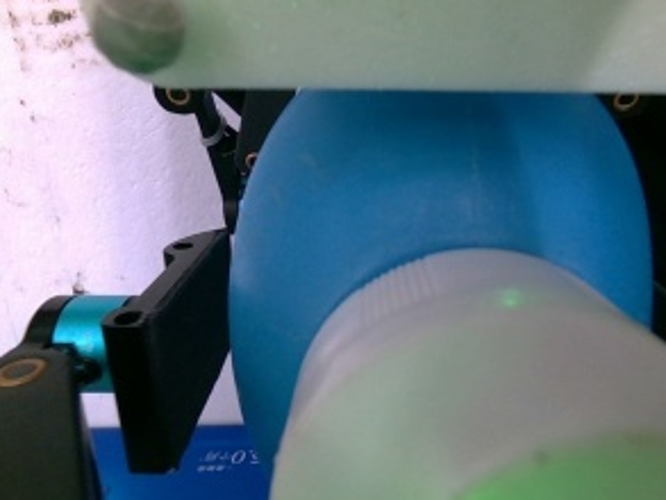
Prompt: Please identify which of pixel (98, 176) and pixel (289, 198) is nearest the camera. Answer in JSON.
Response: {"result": "pixel (289, 198)"}

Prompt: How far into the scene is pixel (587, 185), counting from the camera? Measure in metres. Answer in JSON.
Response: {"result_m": 0.07}

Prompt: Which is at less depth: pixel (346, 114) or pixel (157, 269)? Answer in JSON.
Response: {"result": "pixel (346, 114)"}

